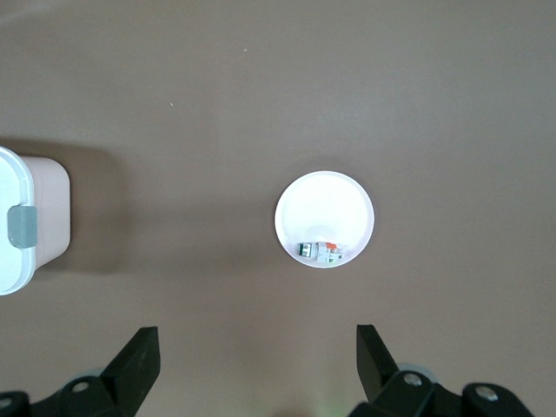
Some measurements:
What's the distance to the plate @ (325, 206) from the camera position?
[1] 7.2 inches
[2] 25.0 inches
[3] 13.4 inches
[2] 25.0 inches
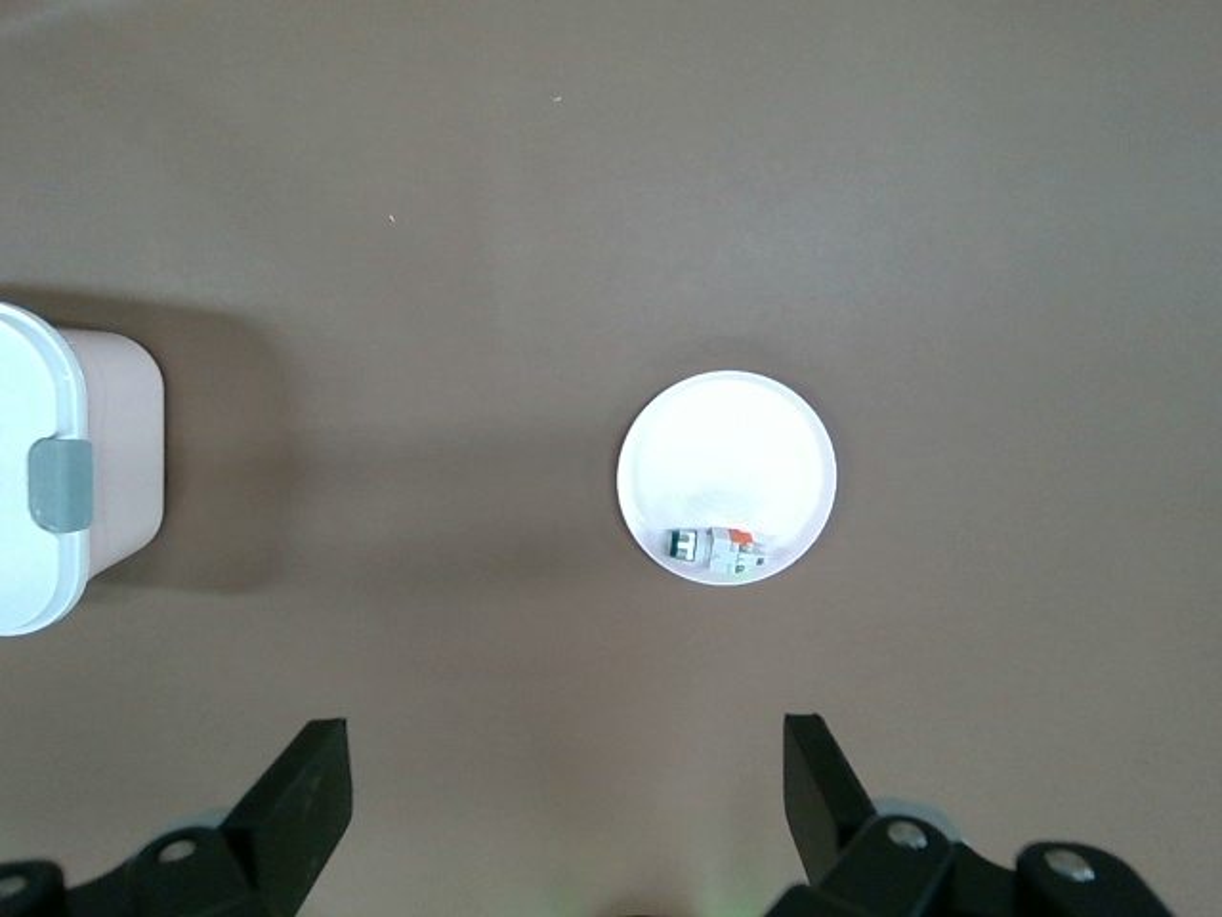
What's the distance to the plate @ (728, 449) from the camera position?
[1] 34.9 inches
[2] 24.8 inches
[2] 24.8 inches
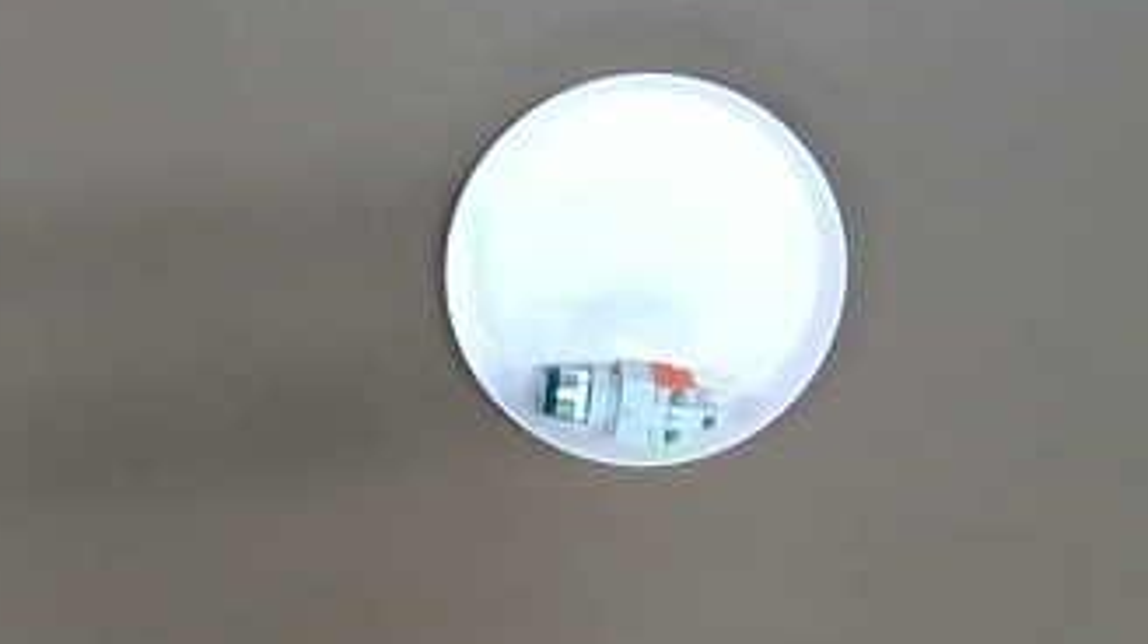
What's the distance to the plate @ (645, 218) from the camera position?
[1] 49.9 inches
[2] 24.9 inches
[2] 24.9 inches
